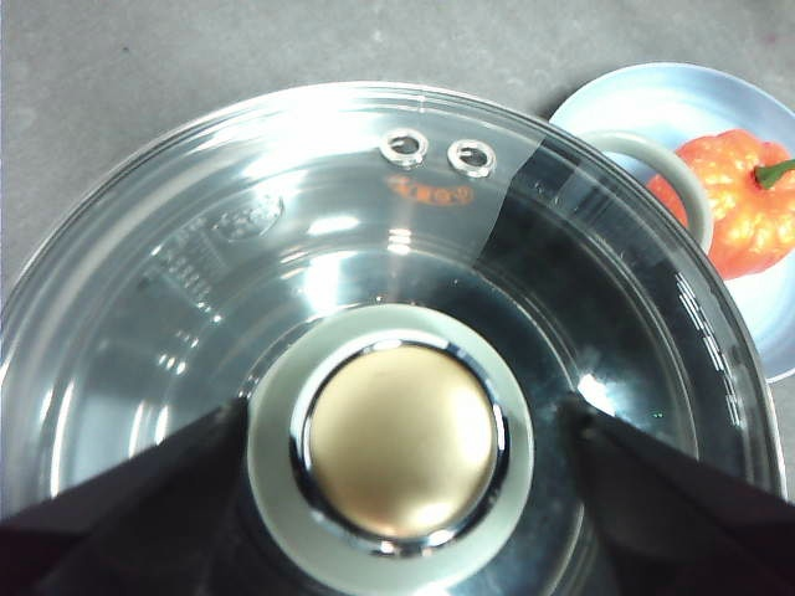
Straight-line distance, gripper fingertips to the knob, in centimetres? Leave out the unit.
1.7

